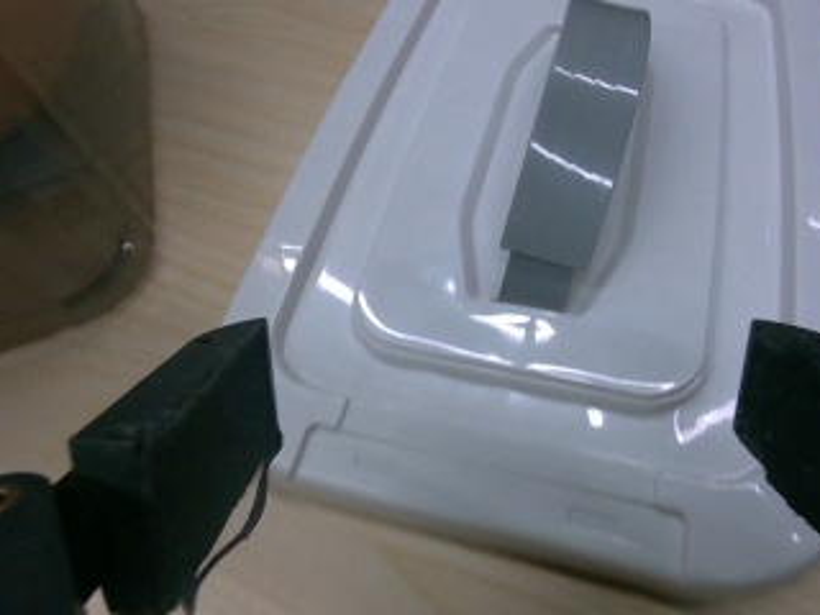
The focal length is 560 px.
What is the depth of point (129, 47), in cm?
25.2
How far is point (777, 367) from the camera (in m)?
0.083
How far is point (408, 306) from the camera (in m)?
0.171
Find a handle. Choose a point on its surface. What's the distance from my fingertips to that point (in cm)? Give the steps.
Where the fingertips would meet: at (501, 339), depth ≈ 11.2 cm
Handle: at (575, 142), depth ≈ 14.8 cm
Forward = object depth − fingertip depth = 14.8 − 11.2 = 3.6 cm
Right of the fingertips ≈ 2.2 cm
Down from the fingertips ≈ -5.0 cm
Total distance = √(forward² + right² + down²) = √(3.6² + 2.2² + (-5.0)²) = 6.5 cm
